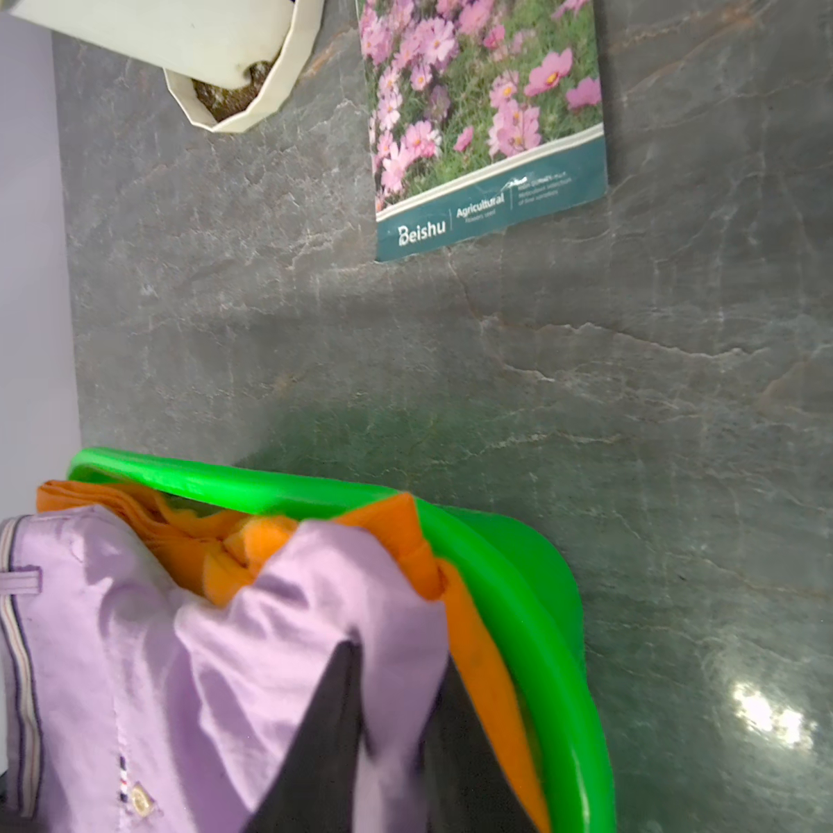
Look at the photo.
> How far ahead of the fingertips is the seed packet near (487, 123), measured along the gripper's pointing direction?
160 millimeters.
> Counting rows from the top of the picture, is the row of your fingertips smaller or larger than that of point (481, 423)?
Larger.
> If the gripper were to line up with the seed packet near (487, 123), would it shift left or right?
Right.
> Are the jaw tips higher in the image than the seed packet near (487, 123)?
No.
